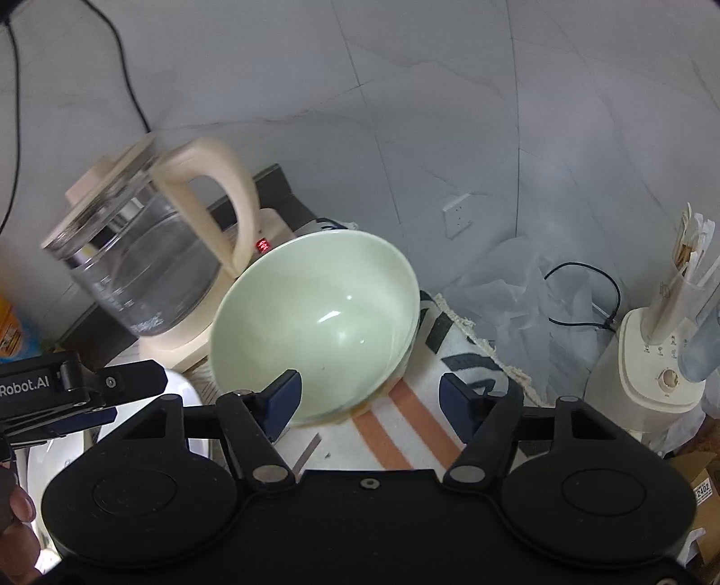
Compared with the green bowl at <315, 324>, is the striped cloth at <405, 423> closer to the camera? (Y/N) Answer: Y
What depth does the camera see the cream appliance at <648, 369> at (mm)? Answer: 393 mm or so.
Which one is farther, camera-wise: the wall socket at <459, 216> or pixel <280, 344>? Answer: The wall socket at <459, 216> is more distant.
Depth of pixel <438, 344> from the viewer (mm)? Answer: Looks like 248 mm.
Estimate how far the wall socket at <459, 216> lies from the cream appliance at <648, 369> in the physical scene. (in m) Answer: My estimate is 0.525 m.
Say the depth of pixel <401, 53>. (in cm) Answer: Somewhere near 43.1 cm.
